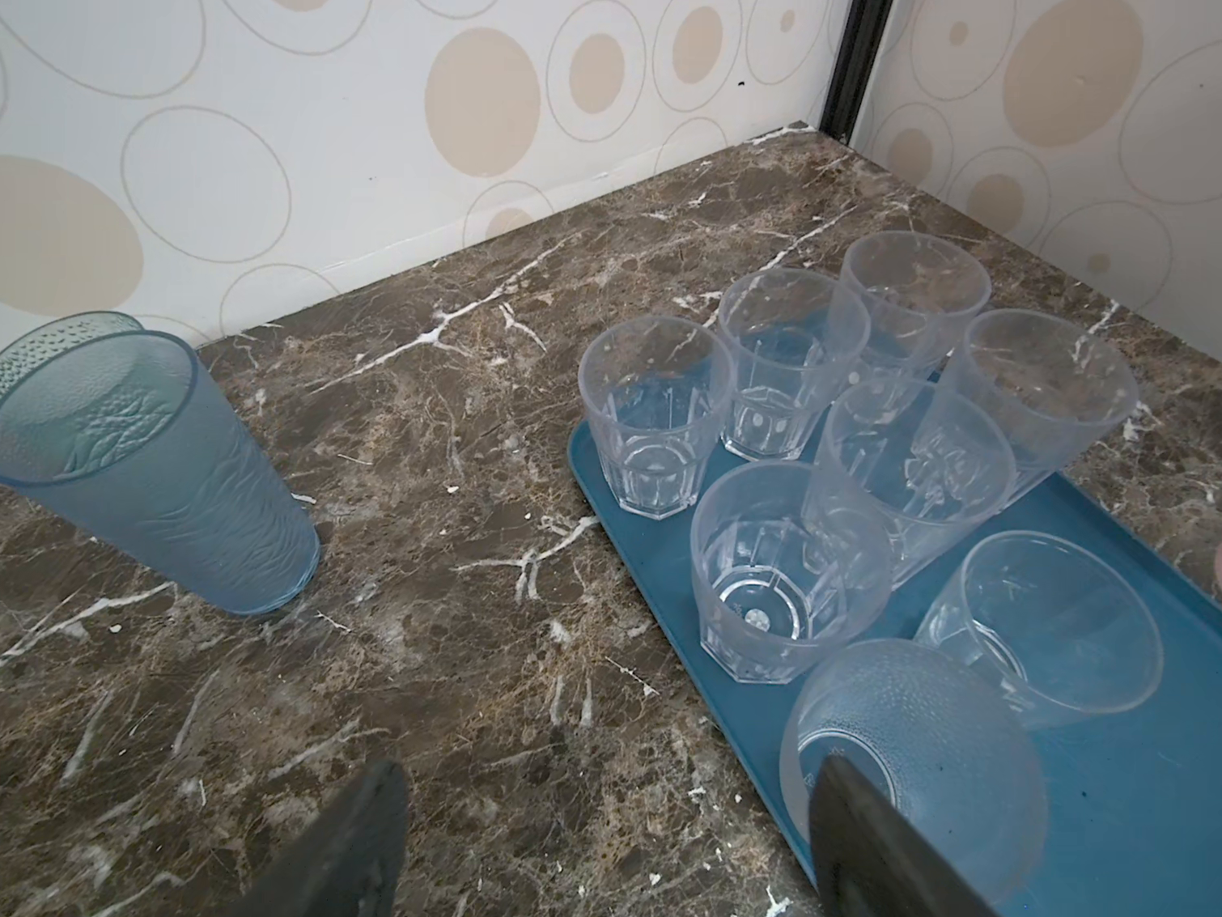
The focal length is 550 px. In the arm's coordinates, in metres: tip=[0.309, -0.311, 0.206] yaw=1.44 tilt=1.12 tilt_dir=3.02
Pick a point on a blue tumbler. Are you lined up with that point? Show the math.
Blue tumbler: at (198, 507)
Going straight down, the gripper lands at: (613, 872)
Gap right in the picture ≈ -0.187 m
Gap up in the picture ≈ 0.123 m
Picture right, in the arm's axes = (cos(yaw), sin(yaw)) = (cos(1.44), sin(1.44)) = (0.130, 0.991)
Picture up, in the arm's axes = (-sin(yaw), cos(yaw)) = (-0.991, 0.130)
Move = gap right · picture right + gap up · picture up = -0.187 · (0.130, 0.991) + 0.123 · (-0.991, 0.130) = (-0.146, -0.169) m
Goal = tip + move = (0.309, -0.311) + (-0.146, -0.169) = (0.163, -0.480) m
Distance to move = √((-0.146)² + (-0.169)²) = 0.223 m
Lined up (within 0.02 m)? 0.223 ≥ 0.02, so no
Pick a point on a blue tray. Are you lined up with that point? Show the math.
Blue tray: at (1218, 797)
Going straight down, the gripper lands at: (613, 872)
Gap right in the picture ≈ 0.285 m
Gap up in the picture ≈ 0.026 m
Picture right, in the arm's axes = (cos(yaw), sin(yaw)) = (cos(1.44), sin(1.44)) = (0.130, 0.991)
Picture up, in the arm's axes = (-sin(yaw), cos(yaw)) = (-0.991, 0.130)
Move = gap right · picture right + gap up · picture up = 0.285 · (0.130, 0.991) + 0.026 · (-0.991, 0.130) = (0.011, 0.286) m
Goal = tip + move = (0.309, -0.311) + (0.011, 0.286) = (0.320, -0.025) m
Distance to move = √(0.011² + 0.286²) = 0.286 m
Lined up (within 0.02 m)? 0.286 ≥ 0.02, so no
